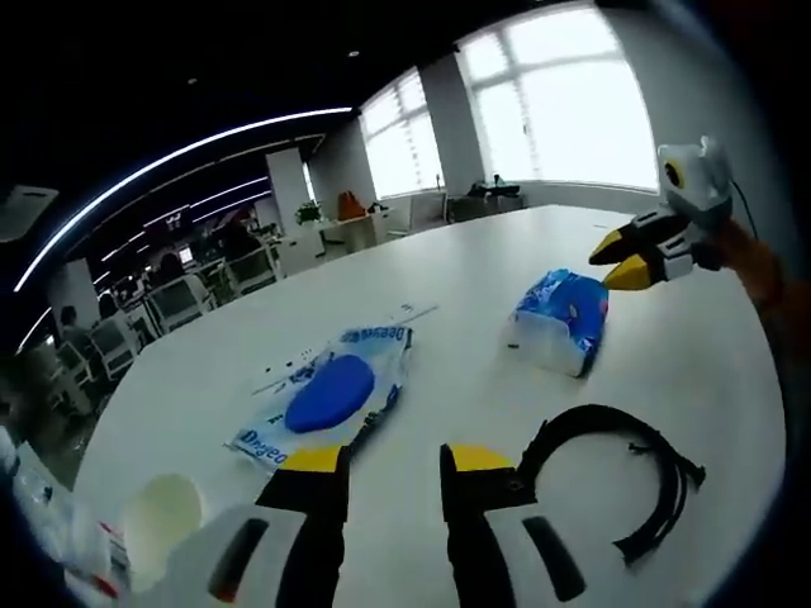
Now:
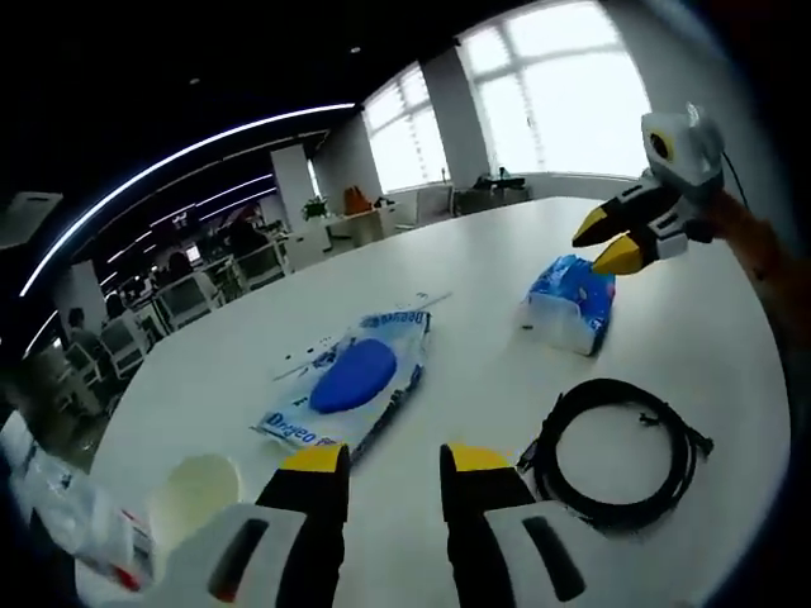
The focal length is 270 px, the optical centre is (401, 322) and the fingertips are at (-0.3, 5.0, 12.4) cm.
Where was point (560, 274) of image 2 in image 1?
[550, 290]
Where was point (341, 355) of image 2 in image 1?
[319, 370]
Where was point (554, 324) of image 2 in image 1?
[542, 344]
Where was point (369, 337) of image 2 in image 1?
[348, 353]
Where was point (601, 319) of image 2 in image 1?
[591, 338]
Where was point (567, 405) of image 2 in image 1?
[551, 434]
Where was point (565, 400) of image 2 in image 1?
[549, 428]
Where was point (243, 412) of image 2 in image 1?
[221, 426]
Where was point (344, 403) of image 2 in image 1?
[319, 422]
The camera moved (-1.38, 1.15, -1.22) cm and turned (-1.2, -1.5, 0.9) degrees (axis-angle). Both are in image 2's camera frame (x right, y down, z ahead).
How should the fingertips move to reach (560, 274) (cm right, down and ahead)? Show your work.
Match in image 1: (550, 290)
Lens distortion: too large to triangulate
Depth ≈ 25.3 cm
Right of the camera ≈ 17.3 cm
Down from the camera ≈ -5.2 cm
From the fingertips = (right, down, depth) − fingertips = (17.3, -5.2, 25.3) − (-0.3, 5.0, 12.4) = (17.6, -10.2, 12.9) cm
Between the fingers? no
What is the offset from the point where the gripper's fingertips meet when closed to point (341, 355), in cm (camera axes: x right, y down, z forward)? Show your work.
Match in image 1: (319, 370)
Lens distortion: too large to triangulate
Depth ≈ 31.1 cm
Right of the camera ≈ -7.1 cm
Down from the camera ≈ 3.9 cm
From the fingertips = (right, down, depth) − fingertips = (-7.1, 3.9, 31.1) − (-0.3, 5.0, 12.4) = (-6.8, -1.1, 18.7) cm
Between the fingers? no
